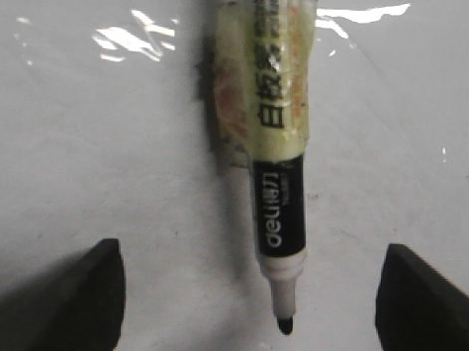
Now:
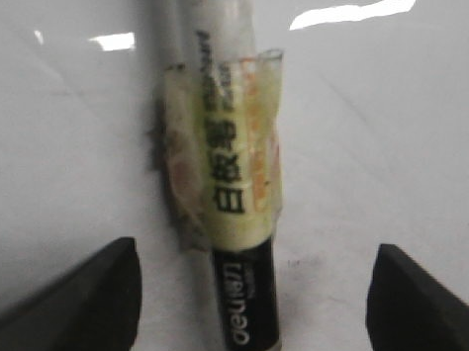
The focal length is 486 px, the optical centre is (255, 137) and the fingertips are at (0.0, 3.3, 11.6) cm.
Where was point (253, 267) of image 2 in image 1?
[288, 177]
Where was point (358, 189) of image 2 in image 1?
[371, 135]
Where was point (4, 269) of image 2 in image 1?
[72, 174]
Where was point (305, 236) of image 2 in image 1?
[324, 173]
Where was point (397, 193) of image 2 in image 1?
[404, 141]
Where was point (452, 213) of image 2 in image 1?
[451, 164]
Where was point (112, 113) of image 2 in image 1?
[167, 45]
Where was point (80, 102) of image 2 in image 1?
[142, 33]
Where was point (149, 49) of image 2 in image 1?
out of view
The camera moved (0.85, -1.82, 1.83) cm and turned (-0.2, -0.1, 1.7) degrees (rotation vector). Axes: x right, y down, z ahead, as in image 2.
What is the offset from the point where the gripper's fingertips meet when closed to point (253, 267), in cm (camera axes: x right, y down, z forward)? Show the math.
Match in image 1: (288, 177)
Lens distortion: small
Without the rotation = (288, 177) rotated by (0.2, 0.1, -1.7) degrees = (290, 174)
Disparity in y = 174 - 267 = -93 px
Pixels from centre = 174 - 137 = 37 px
Depth = (focal length · move down - pixels from centre · move ahead) / disparity = (486 · (-1.82) - 37 · 1.83) / (-93) = (-884.52 - 67.71) / (-93) = -952.23 / (-93) = 10.2 cm
Right of the camera = (x - centre x) · depth / focal length = (253 - 255) · 10.2 / 486 = 0.0 cm
Down from the camera = (y - centre y) · depth / focal length = (267 - 137) · 10.2 / 486 = 2.7 cm
Offset = (right, down, depth) - fingertips = (0.0, 2.7, 10.2) - (0.0, 3.3, 11.6) = (0.0, -0.6, -1.4) cm
Between the fingers? maybe
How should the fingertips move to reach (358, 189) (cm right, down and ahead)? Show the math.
Match in image 1: (371, 135)
Lens distortion: small
Without the rotation = (371, 135) rotated by (0.2, 0.1, -1.7) degrees = (372, 130)
Disparity in y = 130 - 189 = -59 px
Pixels from centre = 130 - 137 = -7 px
Depth = (focal length · move down - pixels from centre · move ahead) / disparity = (486 · (-1.82) - (-7) · 1.83) / (-59) = (-884.52 - (-12.81)) / (-59) = -871.71 / (-59) = 14.8 cm
Right of the camera = (x - centre x) · depth / focal length = (358 - 255) · 14.8 / 486 = 3.1 cm
Down from the camera = (y - centre y) · depth / focal length = (189 - 137) · 14.8 / 486 = 1.6 cm
Offset = (right, down, depth) - fingertips = (3.1, 1.6, 14.8) - (0.0, 3.3, 11.6) = (3.1, -1.7, 3.2) cm
Between the fingers? no
